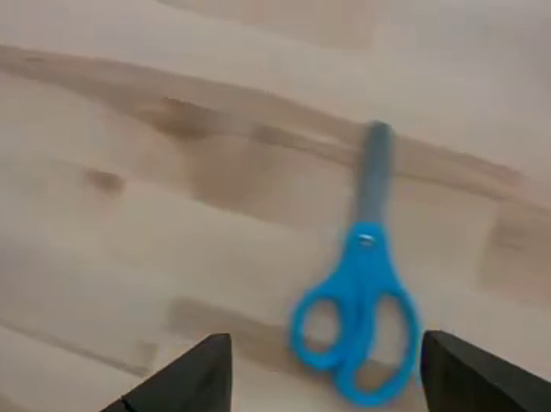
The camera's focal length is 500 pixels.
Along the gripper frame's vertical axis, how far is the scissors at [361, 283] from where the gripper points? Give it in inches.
1.2 in down.
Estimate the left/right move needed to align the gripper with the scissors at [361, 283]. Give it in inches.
0.9 in to the right.
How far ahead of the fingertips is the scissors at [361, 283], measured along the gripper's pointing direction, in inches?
Around 4.7 in.
